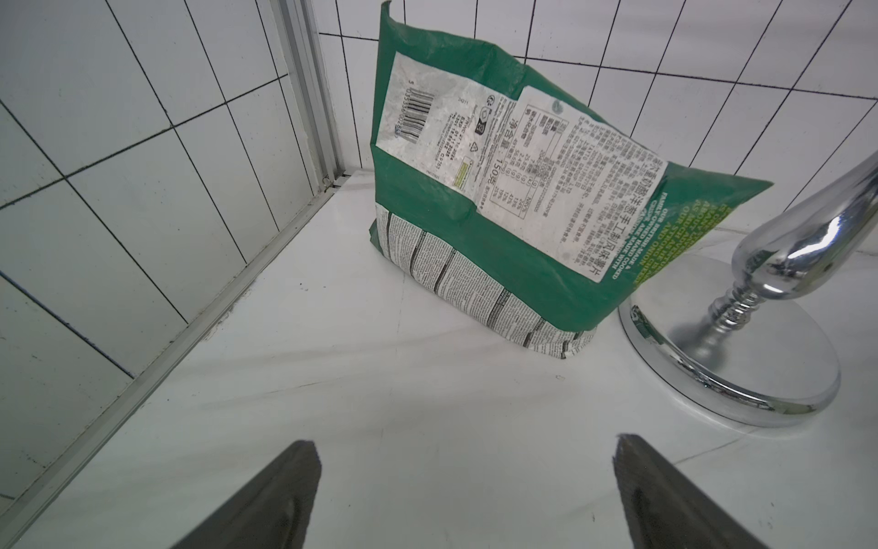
Compared with the jaws, is the dark green bag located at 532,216 on the left or the right? -> right
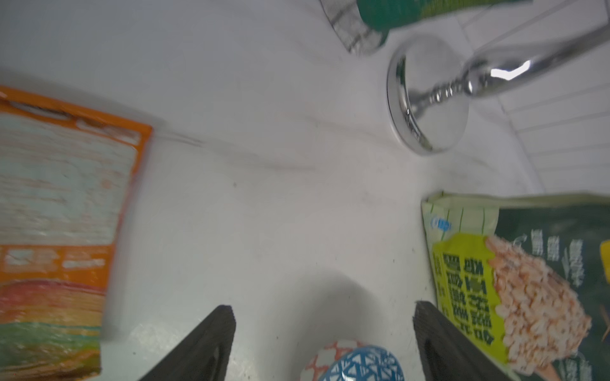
Compared with the jaws, is the oat pouch located at 519,254 on the left or the right? -> right
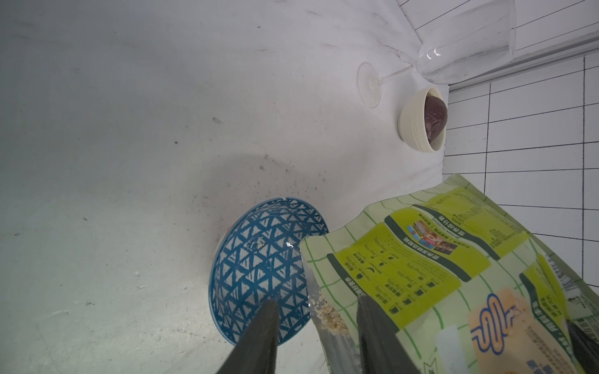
Compared with the jaws, is the bowl located at 410,121 on the left or the right? -> right
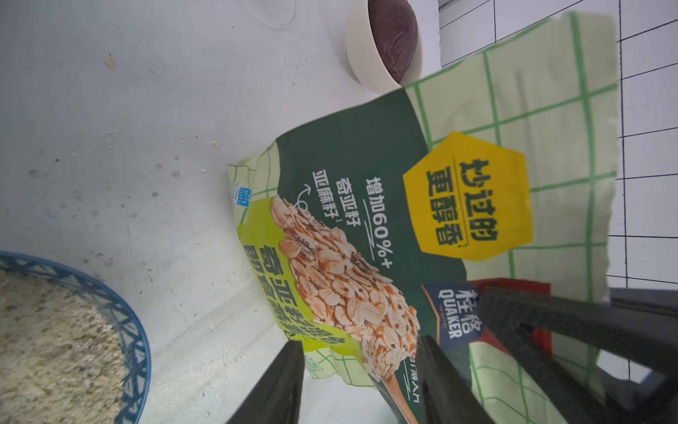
Compared with the jaws, is the oat pouch on the left or the right? -> right
